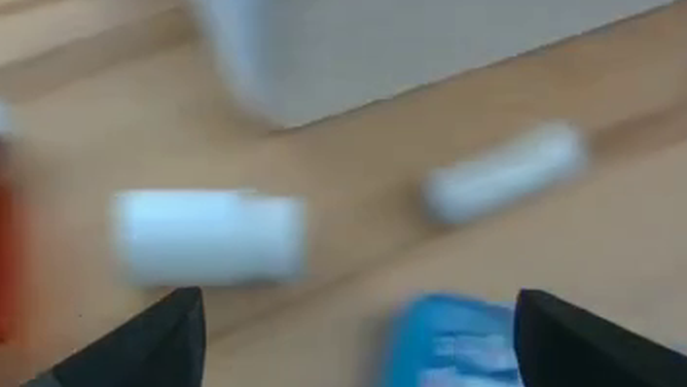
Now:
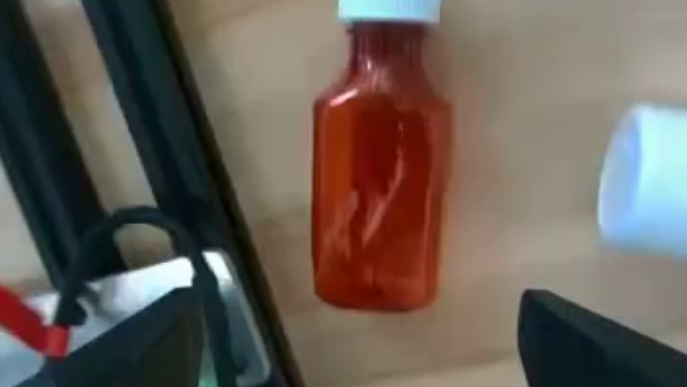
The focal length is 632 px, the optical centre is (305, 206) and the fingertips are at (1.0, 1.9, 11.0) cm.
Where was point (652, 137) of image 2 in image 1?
[135, 205]
